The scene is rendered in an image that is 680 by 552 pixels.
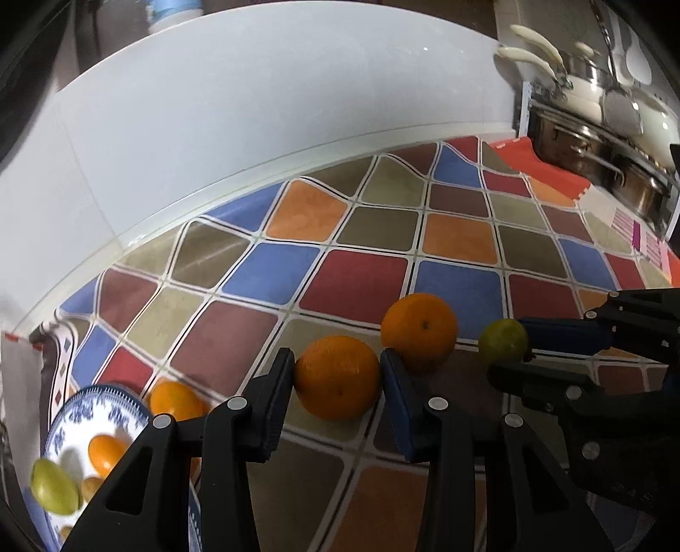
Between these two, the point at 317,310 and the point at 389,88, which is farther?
the point at 389,88

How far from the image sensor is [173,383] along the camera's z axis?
12.5cm

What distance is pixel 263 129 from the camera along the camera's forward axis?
22.7 cm

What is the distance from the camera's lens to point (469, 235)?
221 mm

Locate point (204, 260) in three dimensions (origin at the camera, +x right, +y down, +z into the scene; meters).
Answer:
(-0.132, -0.028, 0.236)

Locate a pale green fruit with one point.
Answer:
[55, 490]

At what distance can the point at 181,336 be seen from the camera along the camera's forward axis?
0.18 metres

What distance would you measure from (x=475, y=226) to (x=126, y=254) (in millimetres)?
356

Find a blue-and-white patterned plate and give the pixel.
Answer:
[85,407]

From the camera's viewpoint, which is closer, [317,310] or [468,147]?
[317,310]

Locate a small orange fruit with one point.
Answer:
(106, 452)

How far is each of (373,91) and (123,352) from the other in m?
0.39

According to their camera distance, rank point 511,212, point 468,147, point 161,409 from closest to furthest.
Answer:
point 161,409
point 511,212
point 468,147

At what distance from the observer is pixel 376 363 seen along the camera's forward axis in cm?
11.2

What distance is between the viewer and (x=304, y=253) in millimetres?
228

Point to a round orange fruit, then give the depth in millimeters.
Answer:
(337, 377), 103 millimeters

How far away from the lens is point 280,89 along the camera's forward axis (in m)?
0.21

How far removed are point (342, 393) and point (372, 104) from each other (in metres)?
0.32

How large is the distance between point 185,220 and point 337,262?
158mm

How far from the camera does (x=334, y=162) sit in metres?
0.27

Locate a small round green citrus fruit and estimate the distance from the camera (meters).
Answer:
(503, 345), 0.109 meters

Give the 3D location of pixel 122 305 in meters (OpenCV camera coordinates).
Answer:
(-0.231, 0.018, 0.211)
